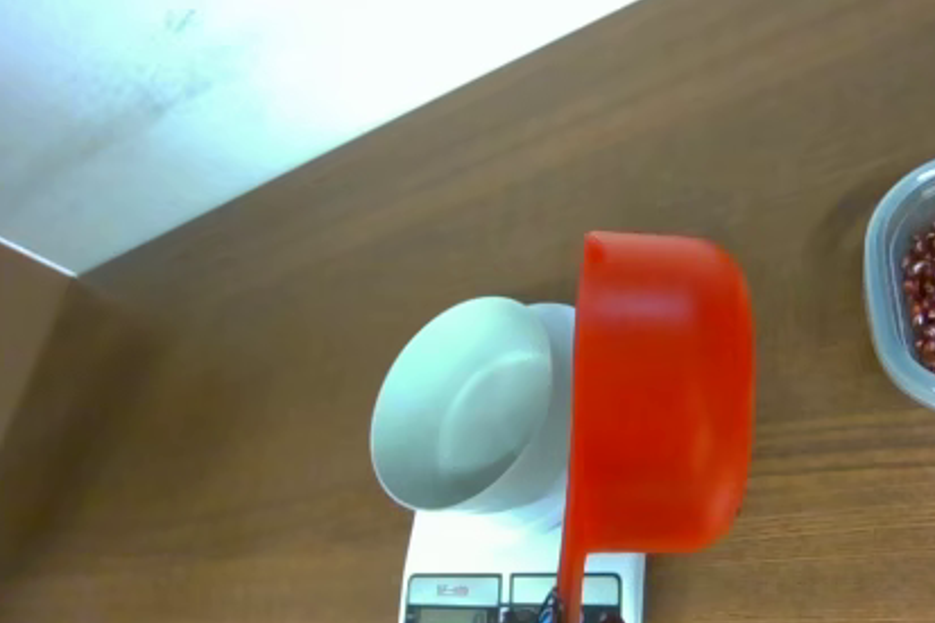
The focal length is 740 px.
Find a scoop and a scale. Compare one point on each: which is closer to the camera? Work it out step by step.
Scoop: pixel (662, 309), depth: about 9.5 cm
Scale: pixel (481, 565), depth: about 40.9 cm
Comparison: 9.5 < 40.9
Closer: scoop
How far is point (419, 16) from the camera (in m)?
0.617
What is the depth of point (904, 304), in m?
0.304
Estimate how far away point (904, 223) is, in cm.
31.2
